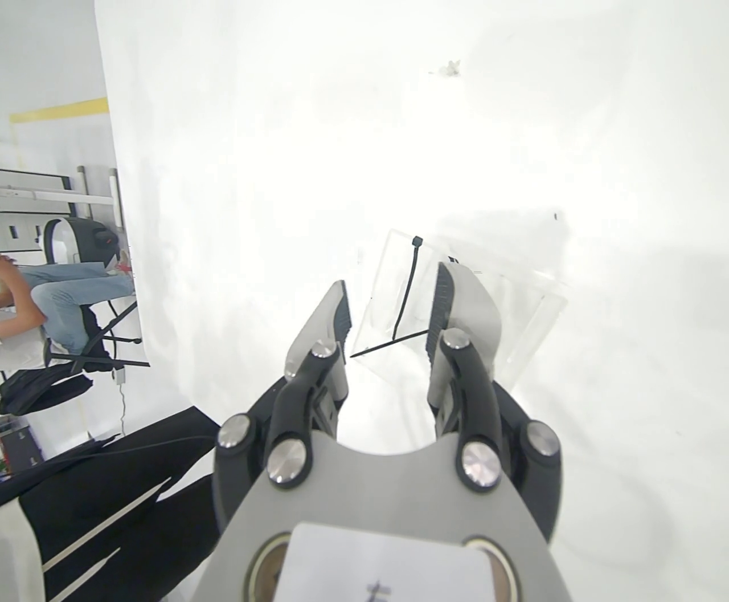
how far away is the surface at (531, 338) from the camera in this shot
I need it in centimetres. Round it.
15 cm
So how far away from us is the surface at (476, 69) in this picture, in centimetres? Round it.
14 cm
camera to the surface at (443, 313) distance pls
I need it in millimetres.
102 mm
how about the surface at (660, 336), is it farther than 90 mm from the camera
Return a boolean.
True
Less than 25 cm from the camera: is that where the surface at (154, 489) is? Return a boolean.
False
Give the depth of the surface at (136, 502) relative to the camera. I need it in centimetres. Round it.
53 cm
